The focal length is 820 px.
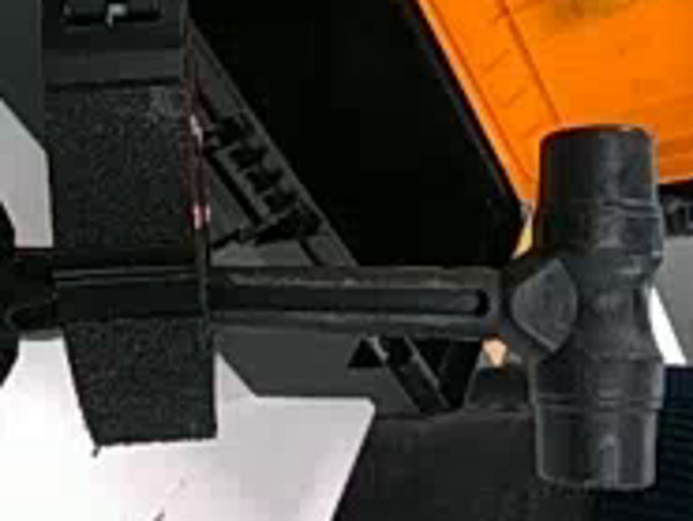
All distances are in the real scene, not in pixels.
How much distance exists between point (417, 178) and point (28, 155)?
262mm

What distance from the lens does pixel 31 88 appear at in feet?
1.288

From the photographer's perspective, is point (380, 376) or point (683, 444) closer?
point (380, 376)

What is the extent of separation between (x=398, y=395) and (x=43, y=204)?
217 mm

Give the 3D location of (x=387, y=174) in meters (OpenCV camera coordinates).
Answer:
(0.027, -0.059, 0.572)

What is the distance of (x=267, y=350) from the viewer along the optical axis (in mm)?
476

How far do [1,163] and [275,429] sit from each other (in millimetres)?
250

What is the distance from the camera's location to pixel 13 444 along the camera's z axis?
386 millimetres

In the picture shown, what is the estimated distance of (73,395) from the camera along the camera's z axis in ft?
1.369

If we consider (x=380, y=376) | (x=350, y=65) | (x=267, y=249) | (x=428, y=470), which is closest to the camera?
(x=267, y=249)

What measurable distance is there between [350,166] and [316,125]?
38 millimetres

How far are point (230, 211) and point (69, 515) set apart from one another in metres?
0.180

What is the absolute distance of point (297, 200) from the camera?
37.4cm

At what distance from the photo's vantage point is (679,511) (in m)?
0.621

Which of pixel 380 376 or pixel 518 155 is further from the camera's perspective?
pixel 518 155

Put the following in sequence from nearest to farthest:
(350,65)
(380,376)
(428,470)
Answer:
1. (380,376)
2. (350,65)
3. (428,470)

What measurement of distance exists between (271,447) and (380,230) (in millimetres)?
172

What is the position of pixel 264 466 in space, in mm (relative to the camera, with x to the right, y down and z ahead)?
(-55, 136, 529)

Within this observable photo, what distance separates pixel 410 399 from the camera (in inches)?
17.38

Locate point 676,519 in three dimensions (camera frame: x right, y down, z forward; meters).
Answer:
(0.241, 0.191, 0.619)

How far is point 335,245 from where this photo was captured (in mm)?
385

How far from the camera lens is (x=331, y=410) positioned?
0.597 meters
